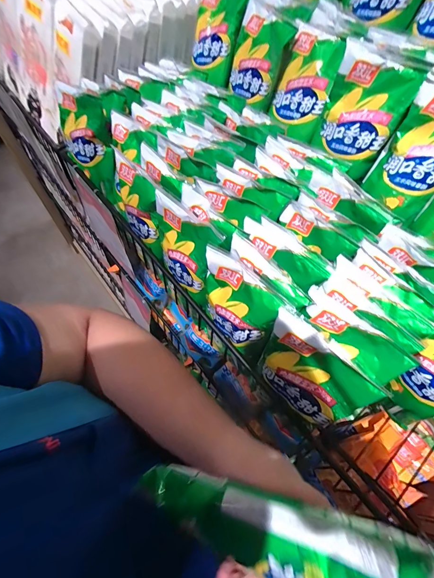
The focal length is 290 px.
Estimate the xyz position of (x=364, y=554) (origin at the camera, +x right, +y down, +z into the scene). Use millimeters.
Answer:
(66, 120, 128)

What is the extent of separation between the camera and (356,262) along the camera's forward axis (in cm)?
31.4

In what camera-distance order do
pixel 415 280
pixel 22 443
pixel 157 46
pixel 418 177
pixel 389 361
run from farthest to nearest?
1. pixel 157 46
2. pixel 418 177
3. pixel 415 280
4. pixel 389 361
5. pixel 22 443

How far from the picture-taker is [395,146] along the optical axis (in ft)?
1.129

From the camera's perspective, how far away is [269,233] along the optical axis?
1.084 feet

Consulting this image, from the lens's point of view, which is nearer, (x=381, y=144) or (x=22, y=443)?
(x=22, y=443)

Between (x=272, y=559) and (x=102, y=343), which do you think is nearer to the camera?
(x=272, y=559)

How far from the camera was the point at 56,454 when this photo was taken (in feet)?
0.643

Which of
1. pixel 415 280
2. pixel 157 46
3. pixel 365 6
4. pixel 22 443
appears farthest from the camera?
pixel 157 46

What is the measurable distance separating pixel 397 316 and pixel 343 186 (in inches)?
6.67

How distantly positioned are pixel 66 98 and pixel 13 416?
0.467 m

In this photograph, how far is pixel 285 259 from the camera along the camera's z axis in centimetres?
31.8

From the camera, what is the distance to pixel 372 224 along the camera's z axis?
0.337 m

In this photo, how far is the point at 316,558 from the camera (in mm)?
137

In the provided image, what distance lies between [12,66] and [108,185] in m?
0.405

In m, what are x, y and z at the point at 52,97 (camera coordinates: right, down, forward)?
(-0.314, -0.368, 0.565)

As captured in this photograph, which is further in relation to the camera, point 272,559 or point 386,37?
point 386,37

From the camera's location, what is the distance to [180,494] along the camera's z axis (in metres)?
0.189

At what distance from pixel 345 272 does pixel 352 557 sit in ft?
0.765

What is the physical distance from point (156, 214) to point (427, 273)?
32.1cm

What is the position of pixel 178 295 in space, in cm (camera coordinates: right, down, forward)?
(-5.9, 1.0, 45.1)

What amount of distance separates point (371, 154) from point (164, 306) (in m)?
0.548

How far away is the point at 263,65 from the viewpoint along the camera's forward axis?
42.8 centimetres
